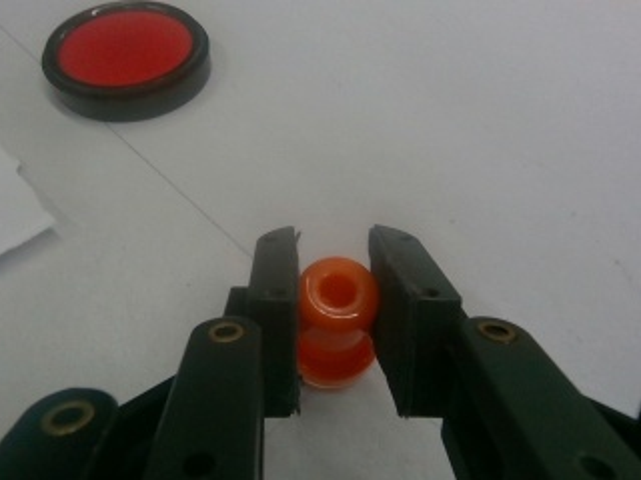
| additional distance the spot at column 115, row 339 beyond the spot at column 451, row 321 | 0.05 m |
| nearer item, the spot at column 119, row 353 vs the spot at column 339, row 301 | the spot at column 339, row 301 |
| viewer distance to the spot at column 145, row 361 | 0.12 m |
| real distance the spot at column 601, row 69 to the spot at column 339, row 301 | 0.20 m |
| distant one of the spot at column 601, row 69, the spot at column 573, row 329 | the spot at column 601, row 69 |
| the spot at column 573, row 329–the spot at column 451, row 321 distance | 0.09 m |
